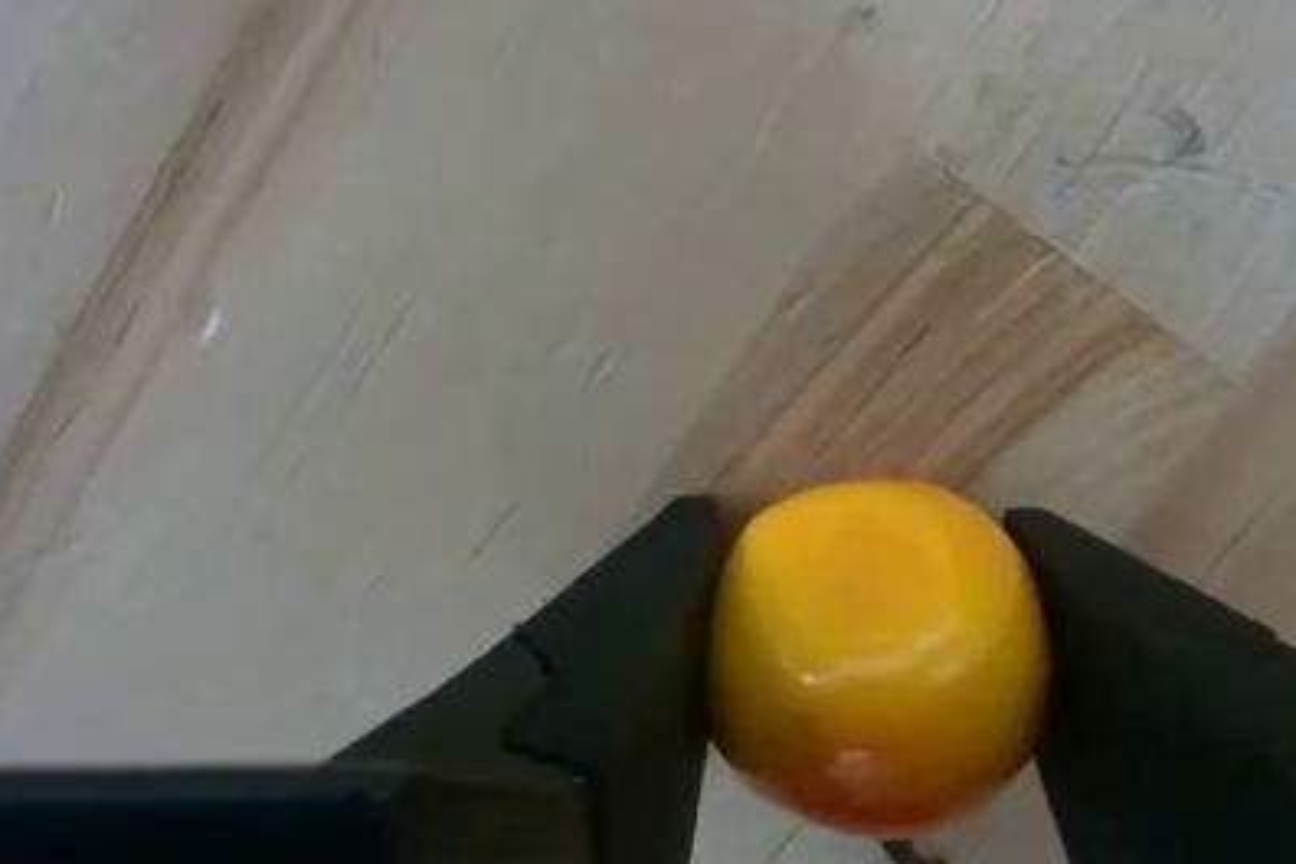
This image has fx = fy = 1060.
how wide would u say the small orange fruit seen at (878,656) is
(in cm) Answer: Somewhere near 2.7cm.
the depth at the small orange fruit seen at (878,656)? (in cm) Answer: Close to 7.8cm.
